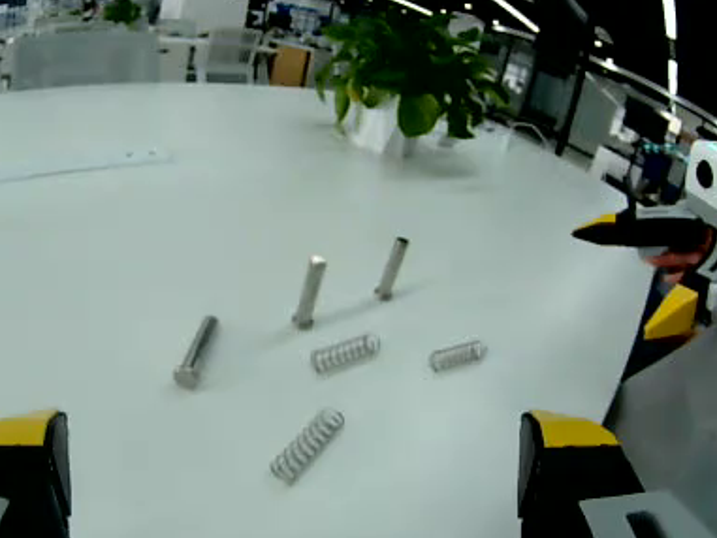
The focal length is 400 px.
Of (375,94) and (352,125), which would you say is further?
(352,125)

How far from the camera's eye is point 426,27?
0.591m

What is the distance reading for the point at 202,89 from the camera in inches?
37.69

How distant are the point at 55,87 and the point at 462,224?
3.366ft

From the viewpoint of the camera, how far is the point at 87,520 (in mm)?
129

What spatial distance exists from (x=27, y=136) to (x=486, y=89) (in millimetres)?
798

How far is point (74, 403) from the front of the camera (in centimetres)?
17.8

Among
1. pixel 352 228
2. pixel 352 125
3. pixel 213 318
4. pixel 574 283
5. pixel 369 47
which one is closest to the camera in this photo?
pixel 213 318

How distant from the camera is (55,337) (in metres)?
0.207

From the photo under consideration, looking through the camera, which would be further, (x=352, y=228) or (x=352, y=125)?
(x=352, y=125)

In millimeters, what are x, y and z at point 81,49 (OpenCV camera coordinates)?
(-691, -573, 729)

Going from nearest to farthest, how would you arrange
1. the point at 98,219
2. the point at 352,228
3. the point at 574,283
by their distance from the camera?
the point at 98,219
the point at 352,228
the point at 574,283

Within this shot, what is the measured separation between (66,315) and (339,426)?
0.204m

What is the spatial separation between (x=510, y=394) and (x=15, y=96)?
112.2cm

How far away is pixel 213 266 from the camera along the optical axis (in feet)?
1.069

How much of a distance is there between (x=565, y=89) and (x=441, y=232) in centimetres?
589.6

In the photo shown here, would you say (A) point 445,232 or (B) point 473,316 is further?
(A) point 445,232

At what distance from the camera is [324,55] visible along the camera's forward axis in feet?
14.493

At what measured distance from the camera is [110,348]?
0.219 meters

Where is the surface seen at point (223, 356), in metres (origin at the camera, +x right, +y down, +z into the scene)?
(-0.088, 0.059, 0.249)

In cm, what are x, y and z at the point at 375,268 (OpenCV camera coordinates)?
(1.7, -0.1, 39.6)

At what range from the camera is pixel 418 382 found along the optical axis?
11.05 inches

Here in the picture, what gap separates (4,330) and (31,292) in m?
0.045
